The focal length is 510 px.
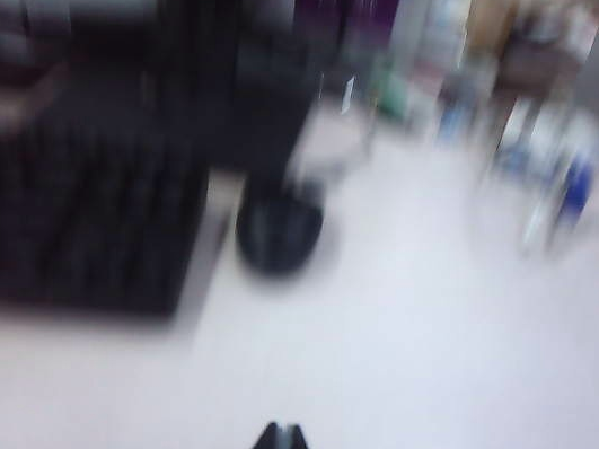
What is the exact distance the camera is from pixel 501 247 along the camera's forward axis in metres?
0.426

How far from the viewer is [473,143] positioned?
1.943ft

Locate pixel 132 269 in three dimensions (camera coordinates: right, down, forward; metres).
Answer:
(-0.095, 0.026, 0.301)

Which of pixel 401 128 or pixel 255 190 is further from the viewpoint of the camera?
pixel 401 128

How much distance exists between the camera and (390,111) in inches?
23.21

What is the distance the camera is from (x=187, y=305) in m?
0.322

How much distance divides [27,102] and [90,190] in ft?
0.680

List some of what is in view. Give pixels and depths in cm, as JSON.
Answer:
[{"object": "black mouse", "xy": [281, 230], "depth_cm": 34.7}]

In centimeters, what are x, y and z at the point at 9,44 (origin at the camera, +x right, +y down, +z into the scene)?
(-30.1, -18.7, 55.6)

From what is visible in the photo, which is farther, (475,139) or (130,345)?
(475,139)

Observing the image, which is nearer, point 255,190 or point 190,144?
point 255,190

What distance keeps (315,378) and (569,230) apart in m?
0.311

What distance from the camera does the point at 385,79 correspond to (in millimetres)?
607

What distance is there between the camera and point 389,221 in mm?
432

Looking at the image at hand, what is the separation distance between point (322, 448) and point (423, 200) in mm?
272

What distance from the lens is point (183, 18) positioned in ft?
1.658

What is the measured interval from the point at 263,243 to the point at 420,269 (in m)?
0.127

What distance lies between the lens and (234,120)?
1.687 ft
